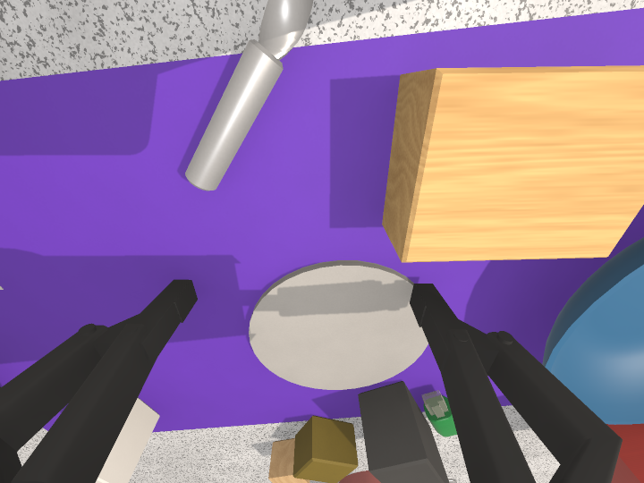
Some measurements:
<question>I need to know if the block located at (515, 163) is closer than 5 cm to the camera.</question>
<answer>no</answer>
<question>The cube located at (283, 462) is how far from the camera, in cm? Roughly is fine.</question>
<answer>19 cm</answer>
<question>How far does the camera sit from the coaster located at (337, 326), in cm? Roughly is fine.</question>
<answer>13 cm</answer>
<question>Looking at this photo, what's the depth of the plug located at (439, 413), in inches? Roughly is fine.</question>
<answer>6 in</answer>
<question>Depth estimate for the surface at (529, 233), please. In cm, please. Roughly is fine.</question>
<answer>8 cm</answer>
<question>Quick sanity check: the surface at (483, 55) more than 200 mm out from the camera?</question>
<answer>no</answer>
